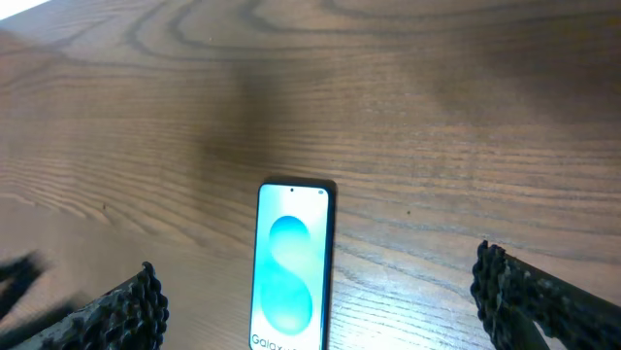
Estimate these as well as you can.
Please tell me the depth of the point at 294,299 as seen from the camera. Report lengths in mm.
Approximately 268 millimetres
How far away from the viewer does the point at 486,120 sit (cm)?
Approximately 21.4 centimetres
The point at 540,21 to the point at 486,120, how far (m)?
Approximately 0.069 metres
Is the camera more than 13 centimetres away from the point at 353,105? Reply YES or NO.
YES
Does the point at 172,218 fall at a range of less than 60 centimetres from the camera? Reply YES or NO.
YES
